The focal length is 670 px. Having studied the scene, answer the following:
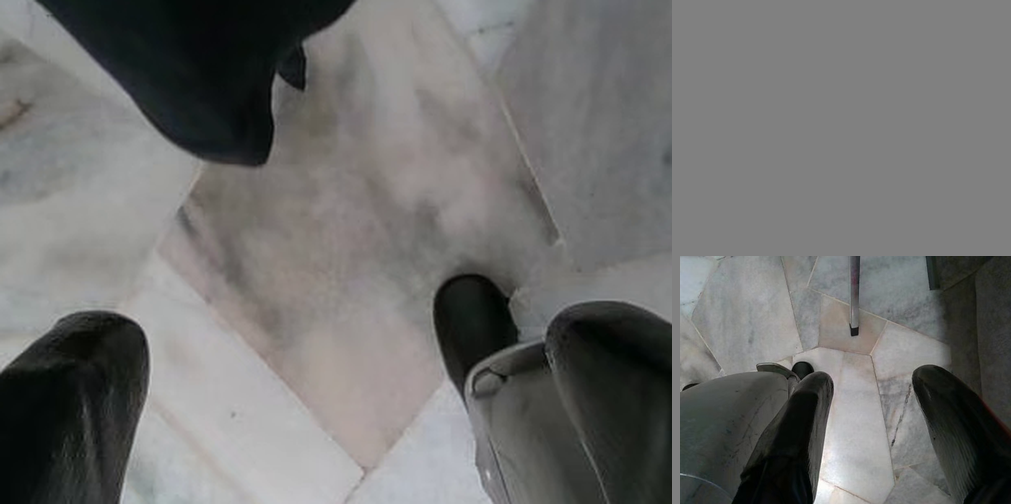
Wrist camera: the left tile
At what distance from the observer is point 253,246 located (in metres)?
0.641

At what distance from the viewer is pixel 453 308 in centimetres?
59.2

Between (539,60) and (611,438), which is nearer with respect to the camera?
(611,438)

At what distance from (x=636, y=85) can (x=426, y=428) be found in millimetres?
356

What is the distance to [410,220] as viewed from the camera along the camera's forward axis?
24.39 inches

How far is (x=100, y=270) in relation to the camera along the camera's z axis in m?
0.668

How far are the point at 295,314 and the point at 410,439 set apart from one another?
162mm

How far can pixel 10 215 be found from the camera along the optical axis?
682mm

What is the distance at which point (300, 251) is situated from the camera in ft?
2.081

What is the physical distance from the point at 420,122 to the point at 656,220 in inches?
8.80

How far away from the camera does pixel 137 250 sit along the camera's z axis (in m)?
0.660

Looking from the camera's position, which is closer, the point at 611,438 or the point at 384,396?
the point at 611,438

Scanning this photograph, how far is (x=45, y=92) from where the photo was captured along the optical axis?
2.193 feet

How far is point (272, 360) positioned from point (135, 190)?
215 millimetres

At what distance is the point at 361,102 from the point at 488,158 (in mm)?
126

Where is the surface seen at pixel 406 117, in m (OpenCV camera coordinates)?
(0.063, -0.121, 0.615)

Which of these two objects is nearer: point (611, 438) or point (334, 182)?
point (611, 438)

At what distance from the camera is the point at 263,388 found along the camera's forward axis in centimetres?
64.3

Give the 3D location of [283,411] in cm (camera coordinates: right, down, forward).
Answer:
(-5.1, 15.7, 64.0)

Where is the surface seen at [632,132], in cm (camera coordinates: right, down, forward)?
(25.7, -10.3, 59.3)

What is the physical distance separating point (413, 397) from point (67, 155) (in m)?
0.419
